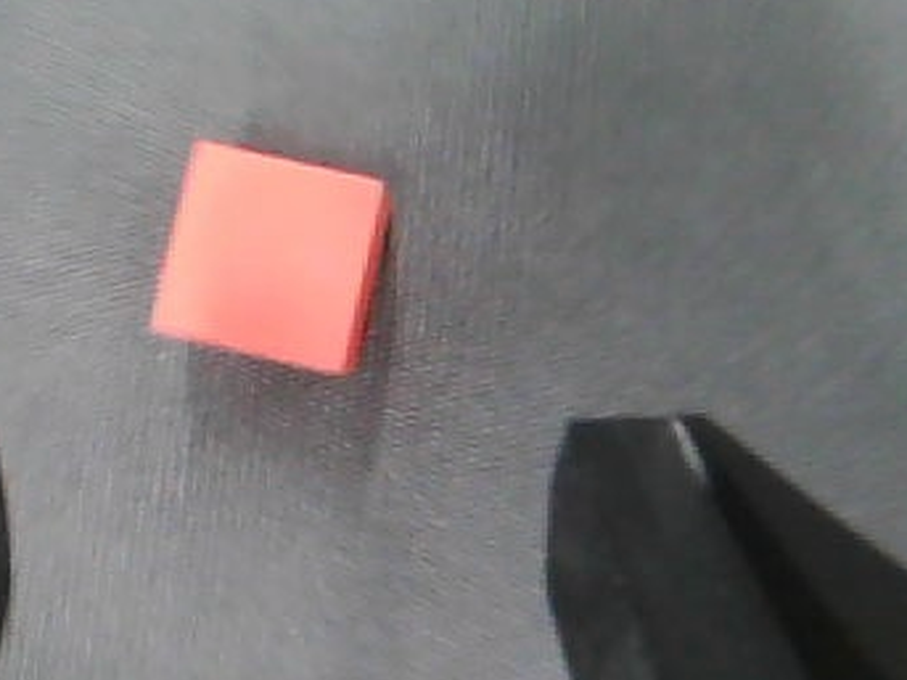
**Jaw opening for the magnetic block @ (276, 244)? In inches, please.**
1.4 inches.

